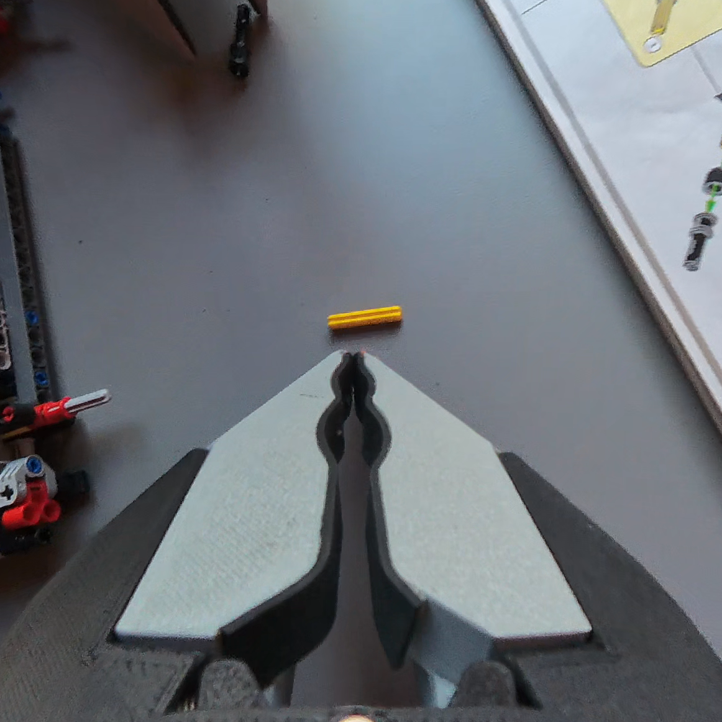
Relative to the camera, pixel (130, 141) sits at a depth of one hundred ninety-eight millimetres.
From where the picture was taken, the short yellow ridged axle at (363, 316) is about one hundred sixty millimetres away.
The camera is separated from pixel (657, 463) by one hundred thirty-six millimetres.
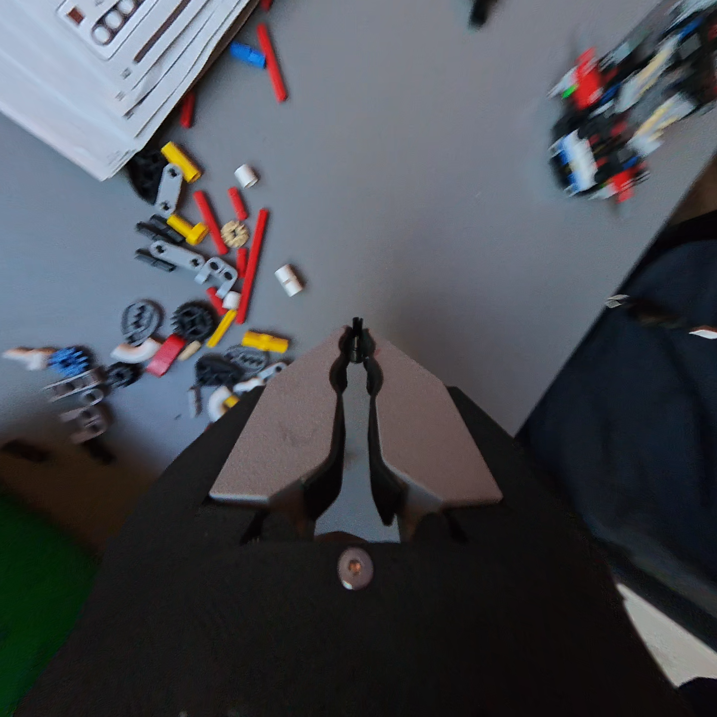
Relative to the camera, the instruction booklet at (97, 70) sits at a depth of one hundred twenty-nine millimetres.
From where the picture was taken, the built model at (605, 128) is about one hundred ninety-four millimetres away.
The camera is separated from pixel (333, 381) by ninety-nine millimetres.
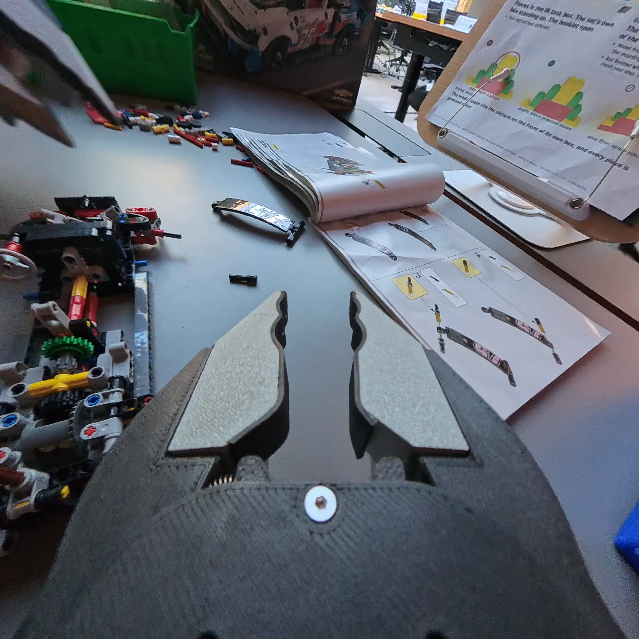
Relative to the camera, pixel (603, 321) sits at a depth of two hundred ninety-one millimetres.
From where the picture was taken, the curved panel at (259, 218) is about two hundred eighty-two millimetres away.
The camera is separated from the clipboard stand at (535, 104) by three hundred twenty-four millimetres.
